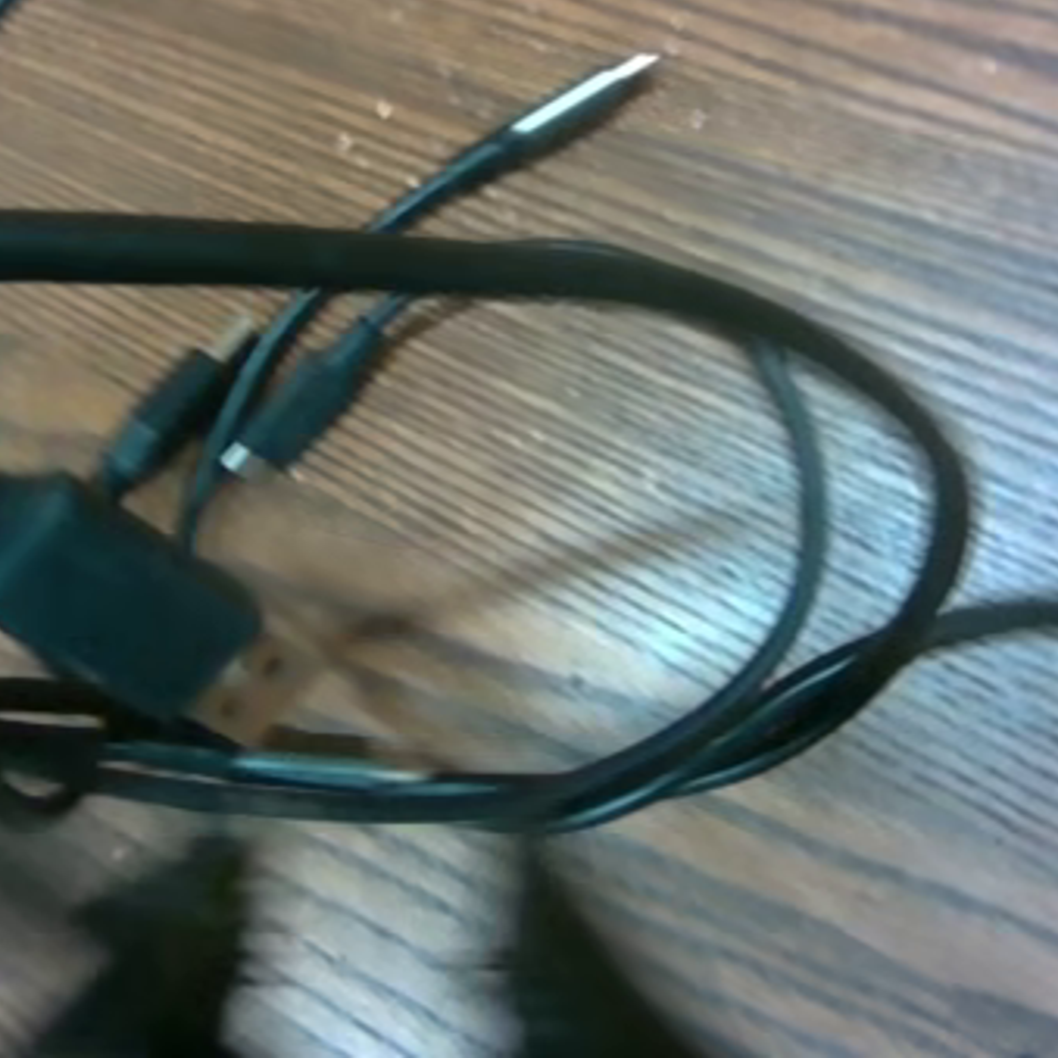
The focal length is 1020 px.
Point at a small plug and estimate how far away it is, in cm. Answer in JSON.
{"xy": [316, 391], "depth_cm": 20.6}
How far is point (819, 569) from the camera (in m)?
0.166
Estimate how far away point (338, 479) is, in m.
0.201
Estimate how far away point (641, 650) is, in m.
0.174
